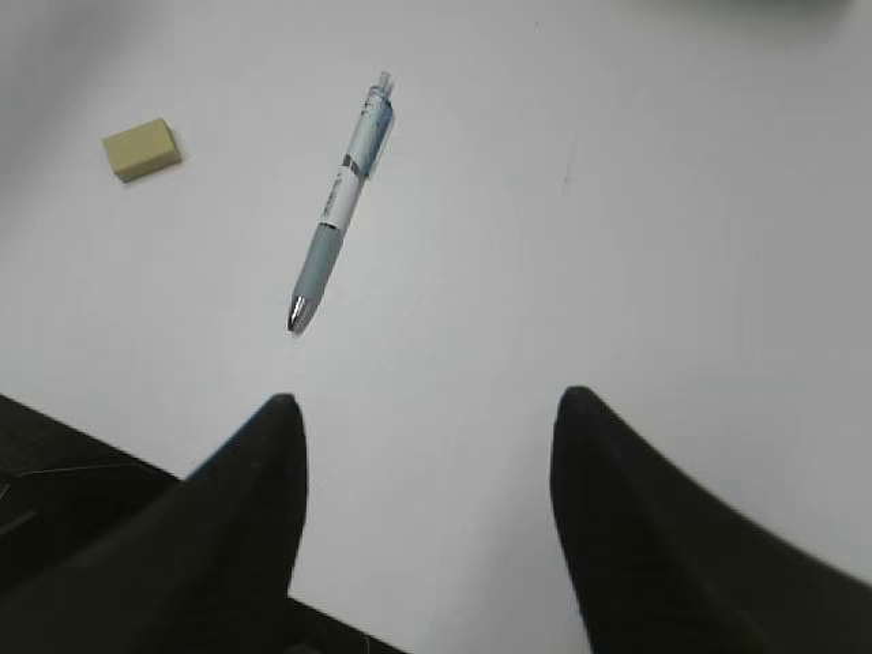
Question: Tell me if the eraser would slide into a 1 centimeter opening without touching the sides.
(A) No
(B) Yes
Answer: (A) No

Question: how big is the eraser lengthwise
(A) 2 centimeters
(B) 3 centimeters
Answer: (B) 3 centimeters

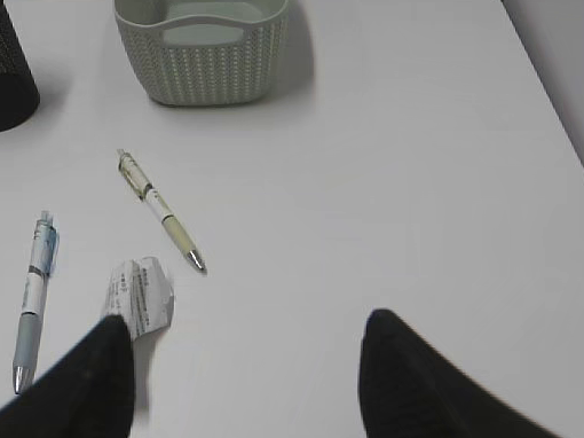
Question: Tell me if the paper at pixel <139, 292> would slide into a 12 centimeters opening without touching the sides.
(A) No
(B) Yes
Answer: (B) Yes

